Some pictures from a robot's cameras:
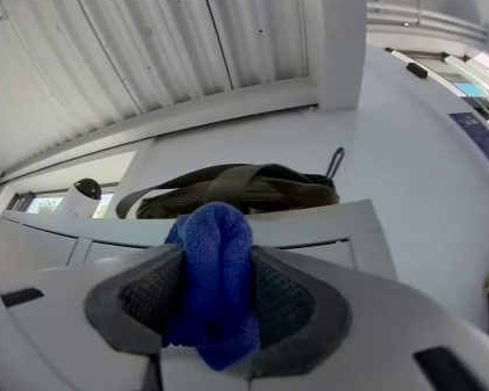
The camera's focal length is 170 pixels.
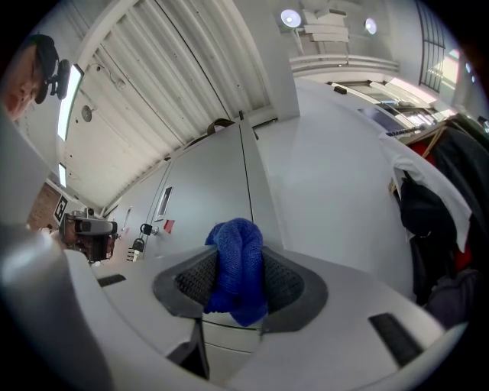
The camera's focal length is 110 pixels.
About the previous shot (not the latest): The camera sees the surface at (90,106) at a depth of 98.3 cm.
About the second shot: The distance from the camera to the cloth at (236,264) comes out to 8.2 cm.
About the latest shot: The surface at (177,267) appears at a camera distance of 5.5 cm.
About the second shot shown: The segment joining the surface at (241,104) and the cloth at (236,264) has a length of 148.0 cm.
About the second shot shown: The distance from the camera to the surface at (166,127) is 120.2 cm.
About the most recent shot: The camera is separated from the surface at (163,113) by 105.0 cm.
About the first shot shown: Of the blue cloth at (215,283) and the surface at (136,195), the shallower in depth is the blue cloth at (215,283).
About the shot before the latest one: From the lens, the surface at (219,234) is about 9.9 cm away.
